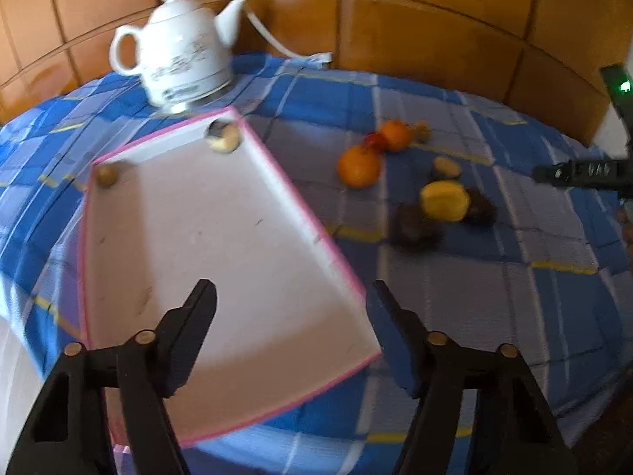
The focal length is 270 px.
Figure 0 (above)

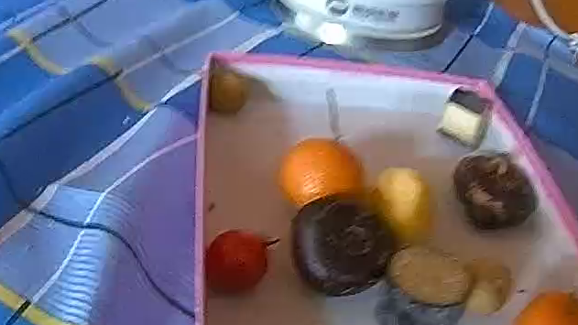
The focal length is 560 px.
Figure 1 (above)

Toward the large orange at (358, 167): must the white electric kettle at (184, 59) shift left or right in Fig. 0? right
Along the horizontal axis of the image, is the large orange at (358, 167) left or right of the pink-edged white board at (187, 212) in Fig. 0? right
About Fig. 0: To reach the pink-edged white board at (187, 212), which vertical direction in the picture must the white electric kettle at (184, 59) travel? down
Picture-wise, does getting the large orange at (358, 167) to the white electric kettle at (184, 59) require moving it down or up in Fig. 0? up
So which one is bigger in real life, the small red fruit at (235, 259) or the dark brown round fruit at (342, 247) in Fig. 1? the dark brown round fruit
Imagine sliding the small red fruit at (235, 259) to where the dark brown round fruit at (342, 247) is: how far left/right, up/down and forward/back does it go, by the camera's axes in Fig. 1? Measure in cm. right 4.4 centimetres, up 0.4 centimetres and forward 0.5 centimetres
